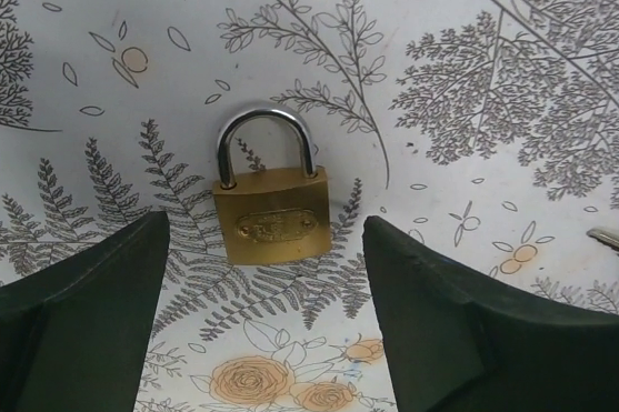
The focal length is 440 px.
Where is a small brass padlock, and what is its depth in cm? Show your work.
Pixel: (272, 210)
Endpoints: (255, 107), (284, 261)
Size in the image = √((284 − 255)² + (261 − 107)²) = 157 px
Actual size ≈ 5.4 cm
Distance from the camera = focal length × actual size ÷ size in the image = 440 × 5.4 ÷ 157 = 15.1 cm
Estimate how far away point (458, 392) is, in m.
0.077
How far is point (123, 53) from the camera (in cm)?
12.3
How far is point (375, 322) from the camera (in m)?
0.190
